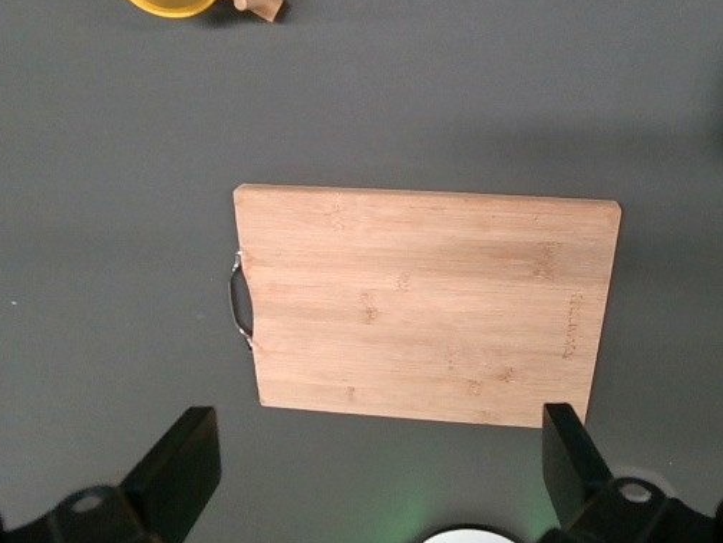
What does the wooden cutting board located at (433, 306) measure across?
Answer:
Around 32.2 cm, I'd say.
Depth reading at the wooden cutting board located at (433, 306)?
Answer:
It's about 50.6 cm away.
